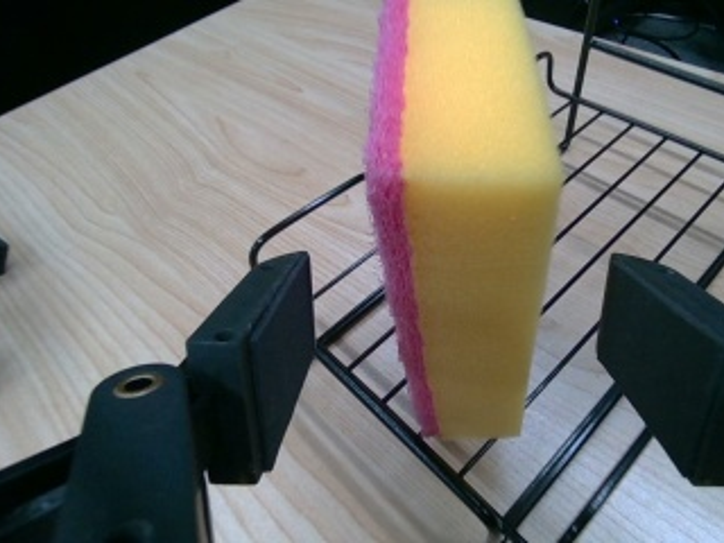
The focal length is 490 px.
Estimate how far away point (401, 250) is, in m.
0.081
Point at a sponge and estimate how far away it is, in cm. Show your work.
Pixel: (464, 213)
Edges: (374, 219), (555, 219)
Size in the image = 555 - 374 = 181 px
True size ≈ 2.8 cm
Depth = focal length × true size / size in the image = 490 × 2.8 / 181 = 7.6 cm
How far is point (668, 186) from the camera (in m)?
0.254
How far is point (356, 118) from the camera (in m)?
0.332
